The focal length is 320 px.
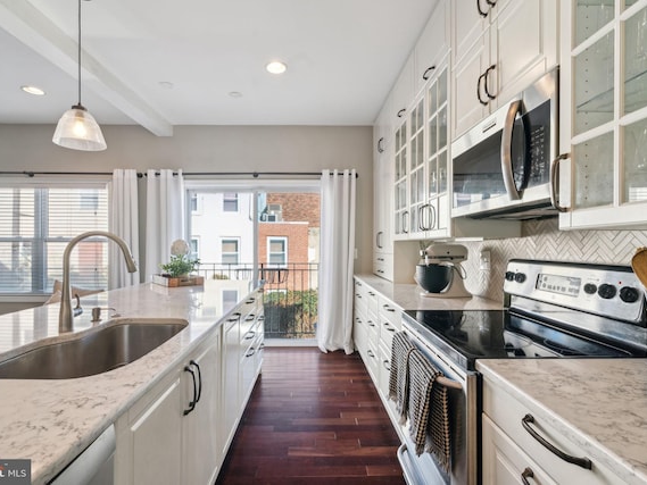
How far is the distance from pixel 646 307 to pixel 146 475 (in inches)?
58.9

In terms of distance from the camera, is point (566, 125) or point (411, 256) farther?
point (411, 256)

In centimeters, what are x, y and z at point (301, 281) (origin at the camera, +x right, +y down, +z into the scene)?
(-29, 50, 415)

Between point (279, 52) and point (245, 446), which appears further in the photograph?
point (279, 52)

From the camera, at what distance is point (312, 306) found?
165 inches

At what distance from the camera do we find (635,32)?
807 mm

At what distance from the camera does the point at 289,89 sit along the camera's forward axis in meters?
2.87

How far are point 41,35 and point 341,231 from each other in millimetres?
2800

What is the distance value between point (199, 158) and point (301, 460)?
3223mm

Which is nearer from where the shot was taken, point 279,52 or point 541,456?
point 541,456

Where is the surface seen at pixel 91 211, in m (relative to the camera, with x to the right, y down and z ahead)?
(-2.74, -0.36, 3.72)

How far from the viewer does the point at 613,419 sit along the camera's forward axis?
63 centimetres

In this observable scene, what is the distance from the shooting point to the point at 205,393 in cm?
129

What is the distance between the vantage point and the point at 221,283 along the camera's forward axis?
2725 mm

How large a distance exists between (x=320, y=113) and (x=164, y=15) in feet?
5.72

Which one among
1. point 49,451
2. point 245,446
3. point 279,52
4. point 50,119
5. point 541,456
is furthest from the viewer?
point 50,119

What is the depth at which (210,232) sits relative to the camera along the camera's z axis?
393 centimetres

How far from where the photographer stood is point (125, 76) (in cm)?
263

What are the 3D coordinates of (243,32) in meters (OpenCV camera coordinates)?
(-0.53, -1.39, 2.10)

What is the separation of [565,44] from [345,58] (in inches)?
68.5

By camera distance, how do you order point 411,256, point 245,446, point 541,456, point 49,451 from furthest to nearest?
point 411,256
point 245,446
point 541,456
point 49,451

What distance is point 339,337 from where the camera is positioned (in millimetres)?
3630

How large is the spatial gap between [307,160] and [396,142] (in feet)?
4.08
